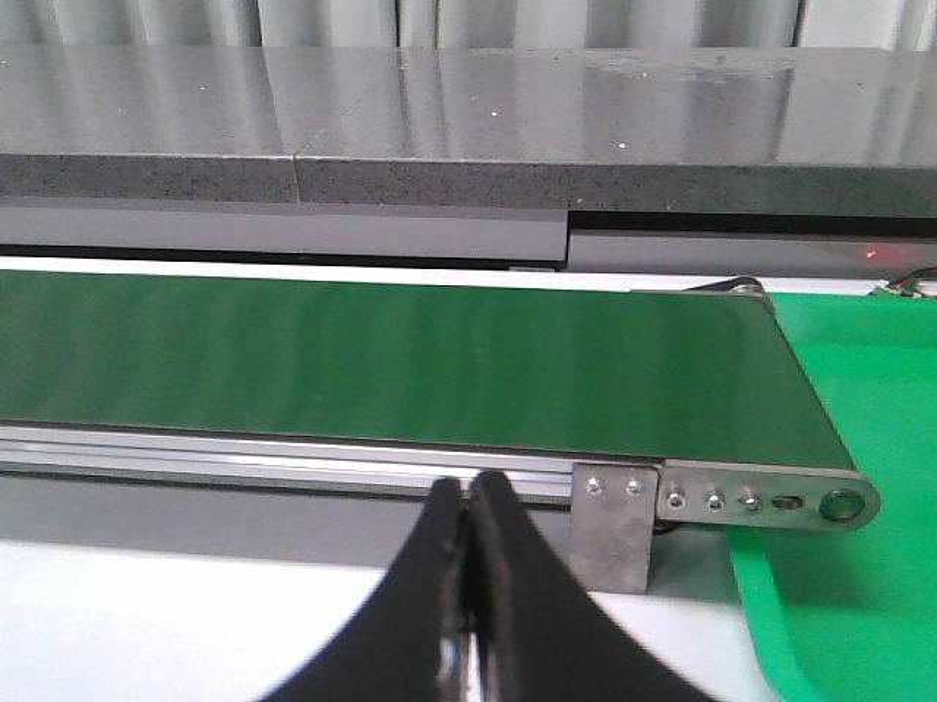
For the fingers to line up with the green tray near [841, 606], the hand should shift 15.4 cm right.
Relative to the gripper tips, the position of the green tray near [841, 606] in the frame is lower.
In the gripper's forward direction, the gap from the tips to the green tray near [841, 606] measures 14.9 cm.
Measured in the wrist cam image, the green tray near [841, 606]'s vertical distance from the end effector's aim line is 14.3 cm down.
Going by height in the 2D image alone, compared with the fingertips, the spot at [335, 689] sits lower.
